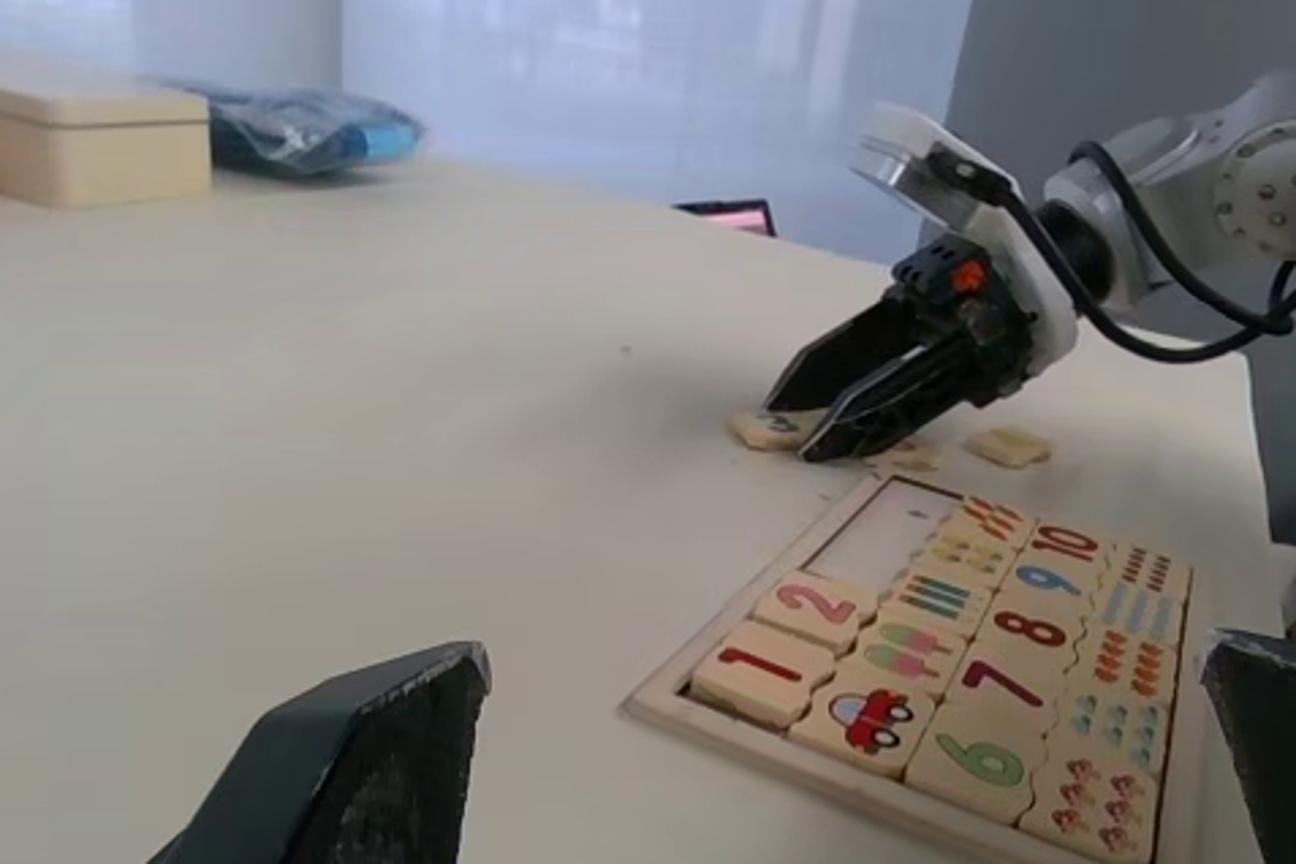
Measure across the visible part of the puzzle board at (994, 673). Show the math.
Physical size ≈ 13.0 cm
Edges: (755, 581), (1201, 754)
Size in pixels = sqrt((1201 - 755)^2 + (754 - 581)^2) = 478 px
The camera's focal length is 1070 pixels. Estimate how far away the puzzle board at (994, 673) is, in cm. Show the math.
Distance from the camera = focal length * physical size / size in pixels = 1070 * 13.0 / 478 = 29.1 cm
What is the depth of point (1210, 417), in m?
0.583
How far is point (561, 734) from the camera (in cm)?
23.9
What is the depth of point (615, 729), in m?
0.245
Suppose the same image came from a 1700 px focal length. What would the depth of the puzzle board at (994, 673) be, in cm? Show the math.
Distance from the camera = focal length * physical size / size in pixels = 1700 * 13.0 / 478 = 46.2 cm
